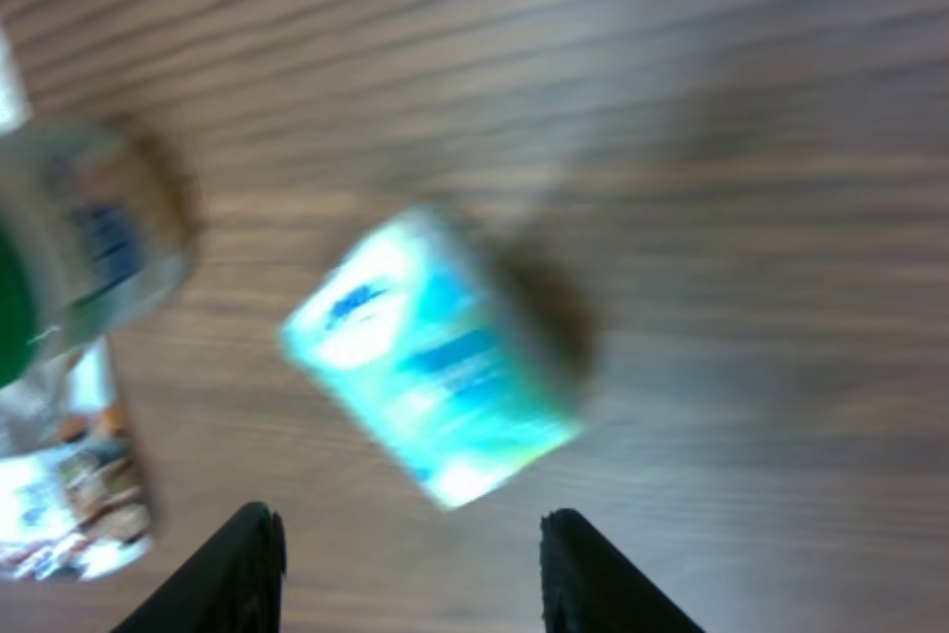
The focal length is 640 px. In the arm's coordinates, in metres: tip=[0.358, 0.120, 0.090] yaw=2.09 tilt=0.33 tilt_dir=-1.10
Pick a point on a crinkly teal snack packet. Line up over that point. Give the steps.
Crinkly teal snack packet: pixel (414, 335)
Going straight down, the gripper lands at: (541, 296)
Gap right in the image ≈ -0.026 m
Gap up in the image ≈ -0.001 m
Image right, in the arm's axes = (cos(yaw), sin(yaw)) = (cos(2.09), sin(2.09)) = (-0.496, 0.868)
Image up, in the arm's axes = (-sin(yaw), cos(yaw)) = (-0.868, -0.496)
Move = gap right · image right + gap up · image up = -0.026 · (-0.496, 0.868) + (-0.001) · (-0.868, -0.496) = (0.014, -0.022) m
Goal = tip + move = (0.358, 0.120) + (0.014, -0.022) = (0.372, 0.098) m
Distance to move = √(0.014² + (-0.022)²) = 0.026 m
Lined up to begin with (within 0.02 m)? 0.026 ≥ 0.02, so no
